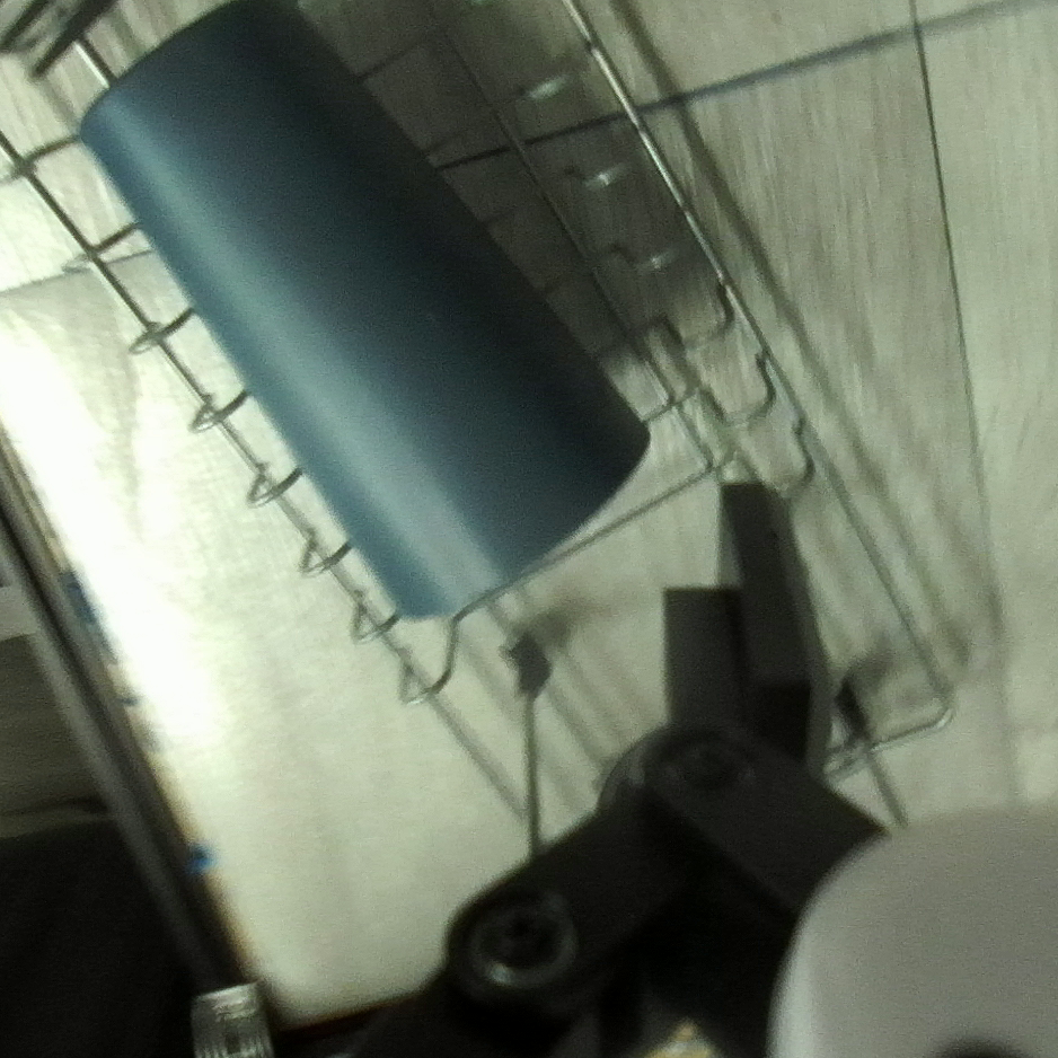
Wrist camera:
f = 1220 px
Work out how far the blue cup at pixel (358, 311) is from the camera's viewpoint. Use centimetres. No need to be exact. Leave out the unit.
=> 30
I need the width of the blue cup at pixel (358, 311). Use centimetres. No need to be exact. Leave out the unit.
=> 7
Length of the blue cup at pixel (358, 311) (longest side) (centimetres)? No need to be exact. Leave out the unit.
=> 15
